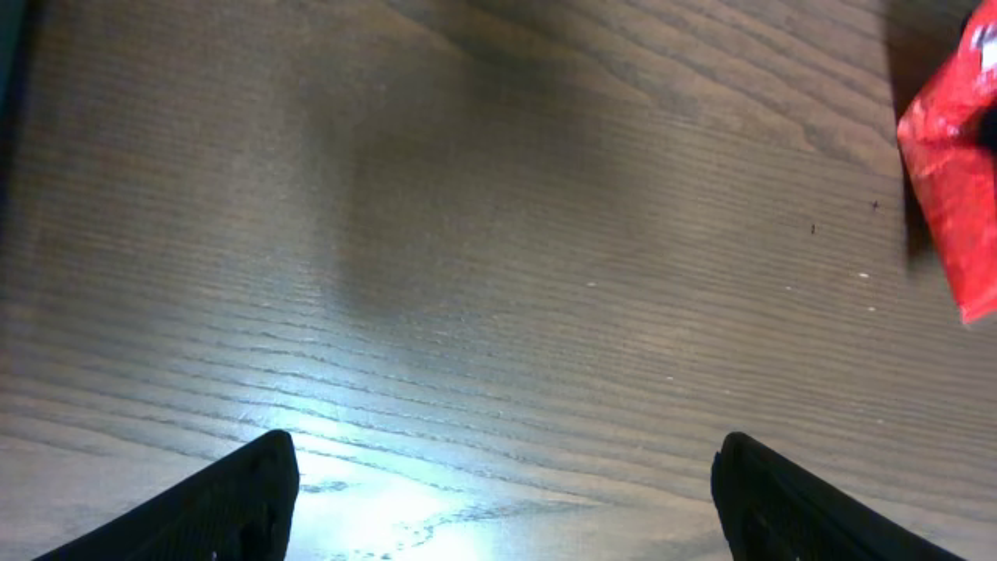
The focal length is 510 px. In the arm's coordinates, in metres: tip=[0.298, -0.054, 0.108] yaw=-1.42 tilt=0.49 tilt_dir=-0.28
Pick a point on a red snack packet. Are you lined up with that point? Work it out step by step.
Red snack packet: pixel (951, 164)
Spot straight below the gripper: (436, 357)
Error right in the picture ≈ 0.236 m
Error up in the picture ≈ 0.089 m
Picture right, in the arm's axes = (cos(yaw), sin(yaw)) = (cos(-1.42), sin(-1.42)) = (0.150, -0.989)
Picture up, in the arm's axes = (-sin(yaw), cos(yaw)) = (0.989, 0.150)
Move = error right × picture right + error up × picture up = 0.236 × (0.150, -0.989) + 0.089 × (0.989, 0.150) = (0.123, -0.220) m
New position = tip + move = (0.298, -0.054) + (0.123, -0.220) = (0.421, -0.274) m
Length of the move = √(0.123² + (-0.220)²) = 0.252 m
Lined up (within 0.02 m)? 0.252 ≥ 0.02, so no
